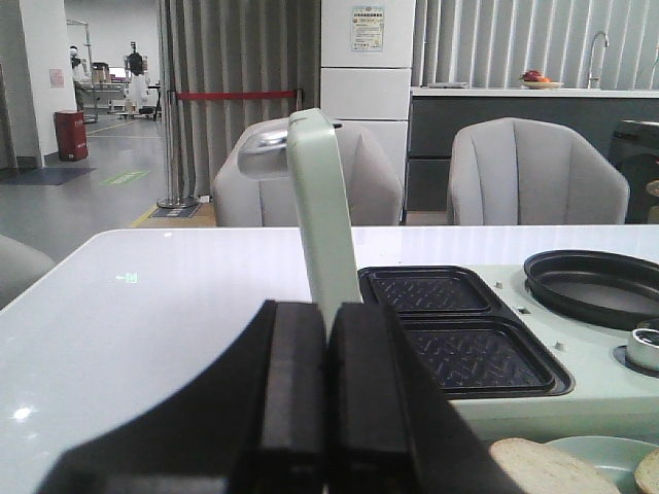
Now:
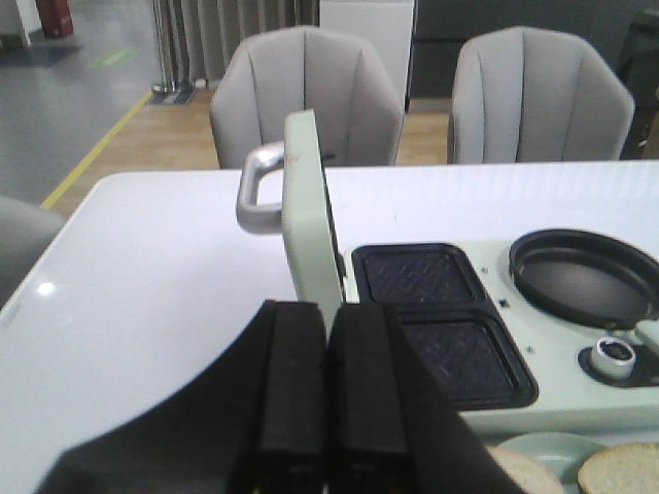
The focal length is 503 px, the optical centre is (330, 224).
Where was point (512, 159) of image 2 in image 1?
hidden
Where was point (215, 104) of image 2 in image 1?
[218, 182]
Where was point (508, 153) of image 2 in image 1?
hidden
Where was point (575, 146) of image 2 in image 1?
hidden
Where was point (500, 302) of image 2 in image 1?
[519, 310]
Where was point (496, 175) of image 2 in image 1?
[500, 232]
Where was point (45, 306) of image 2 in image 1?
[23, 333]
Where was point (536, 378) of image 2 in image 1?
[570, 370]
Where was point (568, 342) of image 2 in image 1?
[599, 341]
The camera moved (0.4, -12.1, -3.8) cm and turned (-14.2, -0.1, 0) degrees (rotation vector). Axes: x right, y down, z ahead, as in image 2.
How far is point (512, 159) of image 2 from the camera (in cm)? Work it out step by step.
In image 1: hidden, so can't triangulate
Estimated depth ≈ 144.0 cm
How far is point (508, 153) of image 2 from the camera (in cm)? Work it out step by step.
In image 1: hidden, so can't triangulate
Estimated depth ≈ 142.8 cm
